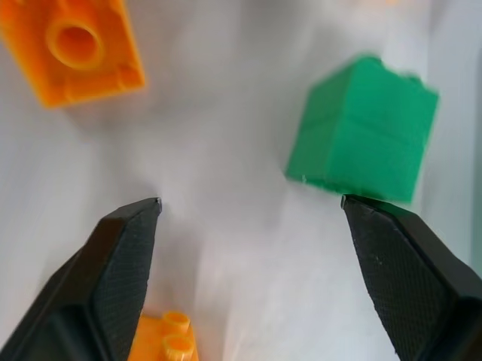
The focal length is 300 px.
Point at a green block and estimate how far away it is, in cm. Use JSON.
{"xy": [364, 131], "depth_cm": 9.0}
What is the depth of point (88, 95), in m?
0.090
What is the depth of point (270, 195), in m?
0.120
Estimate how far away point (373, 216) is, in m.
0.083
